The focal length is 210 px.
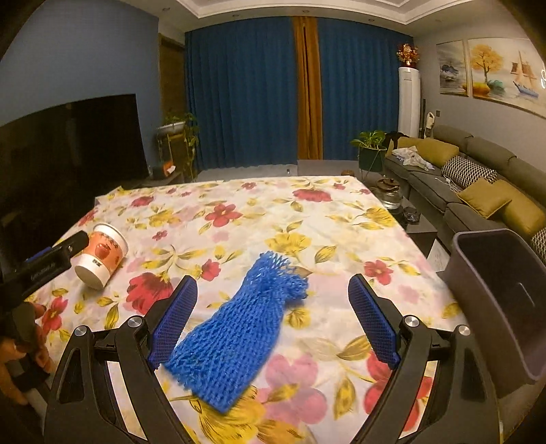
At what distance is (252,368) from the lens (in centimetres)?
14.4

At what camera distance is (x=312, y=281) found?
0.24 meters

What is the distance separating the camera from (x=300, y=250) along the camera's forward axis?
0.949ft

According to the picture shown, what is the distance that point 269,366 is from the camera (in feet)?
0.50

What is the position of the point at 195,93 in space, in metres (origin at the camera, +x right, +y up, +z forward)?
(-1.169, 1.983, 2.630)

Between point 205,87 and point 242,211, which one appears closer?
point 242,211

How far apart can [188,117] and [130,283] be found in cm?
221.1

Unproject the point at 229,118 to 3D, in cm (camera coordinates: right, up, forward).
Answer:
(-62.9, 157.4, 283.8)

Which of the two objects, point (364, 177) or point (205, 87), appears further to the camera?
point (205, 87)

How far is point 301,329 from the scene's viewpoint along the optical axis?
0.18 meters

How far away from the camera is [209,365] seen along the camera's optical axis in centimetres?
14.5

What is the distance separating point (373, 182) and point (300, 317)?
117.1cm

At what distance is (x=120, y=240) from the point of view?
0.26 metres

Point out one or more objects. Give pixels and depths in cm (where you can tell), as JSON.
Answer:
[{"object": "grey sofa", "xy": [435, 191], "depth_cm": 134.1}, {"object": "low tea table", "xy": [421, 232], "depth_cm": 85.2}, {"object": "dark plastic bin", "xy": [502, 301]}, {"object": "blue foam net sleeve", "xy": [238, 328]}]

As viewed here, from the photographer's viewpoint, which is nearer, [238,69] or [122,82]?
[122,82]

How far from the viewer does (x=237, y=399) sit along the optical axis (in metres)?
0.12

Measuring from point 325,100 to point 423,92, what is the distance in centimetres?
167.1

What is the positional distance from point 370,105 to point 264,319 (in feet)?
11.14
